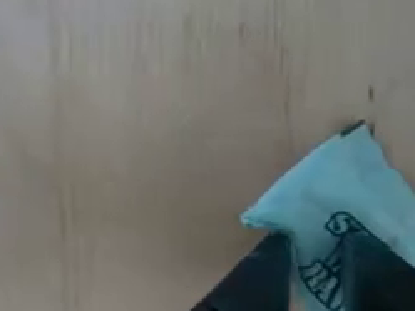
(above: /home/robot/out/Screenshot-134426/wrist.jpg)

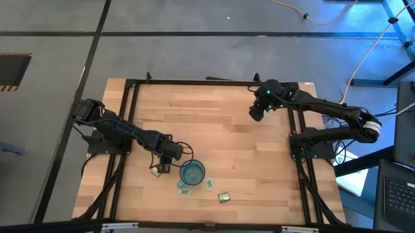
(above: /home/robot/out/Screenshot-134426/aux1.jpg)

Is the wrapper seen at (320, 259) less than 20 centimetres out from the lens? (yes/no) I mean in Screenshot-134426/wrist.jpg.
Yes
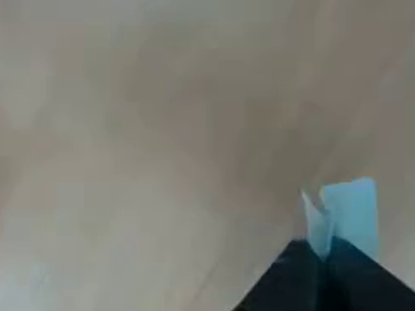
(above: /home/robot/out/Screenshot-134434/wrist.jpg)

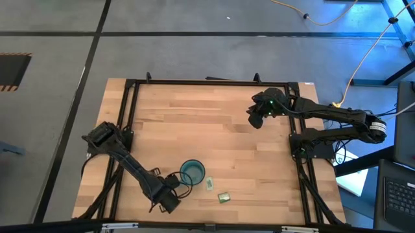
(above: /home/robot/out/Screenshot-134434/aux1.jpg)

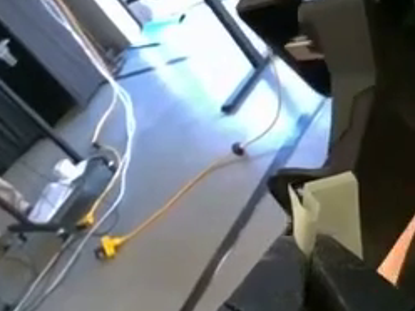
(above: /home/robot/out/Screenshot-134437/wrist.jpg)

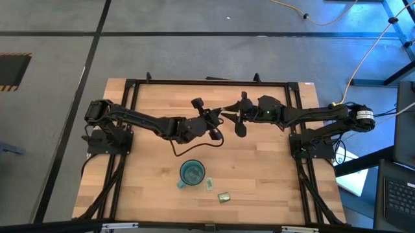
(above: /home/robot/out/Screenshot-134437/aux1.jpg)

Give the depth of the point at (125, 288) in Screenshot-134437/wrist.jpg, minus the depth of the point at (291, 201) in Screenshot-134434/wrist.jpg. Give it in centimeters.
220.0
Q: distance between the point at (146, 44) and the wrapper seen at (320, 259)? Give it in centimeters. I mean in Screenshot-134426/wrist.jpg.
5.2
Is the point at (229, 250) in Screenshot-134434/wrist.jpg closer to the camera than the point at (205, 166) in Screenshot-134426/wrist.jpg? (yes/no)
No
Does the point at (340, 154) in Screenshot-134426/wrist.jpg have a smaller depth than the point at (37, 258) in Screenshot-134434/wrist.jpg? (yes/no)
Yes
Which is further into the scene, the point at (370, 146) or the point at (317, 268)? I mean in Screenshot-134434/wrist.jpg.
point at (370, 146)
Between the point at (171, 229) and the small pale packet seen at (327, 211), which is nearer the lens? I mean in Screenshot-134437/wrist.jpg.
small pale packet seen at (327, 211)
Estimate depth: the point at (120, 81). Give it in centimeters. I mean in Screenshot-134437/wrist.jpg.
464.8
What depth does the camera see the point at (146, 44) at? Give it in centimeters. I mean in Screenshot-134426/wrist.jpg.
9.9
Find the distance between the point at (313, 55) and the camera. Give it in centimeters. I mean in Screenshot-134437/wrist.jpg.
19.9
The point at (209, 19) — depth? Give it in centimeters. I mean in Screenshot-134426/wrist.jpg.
9.8
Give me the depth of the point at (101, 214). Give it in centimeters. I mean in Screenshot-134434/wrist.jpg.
12.7
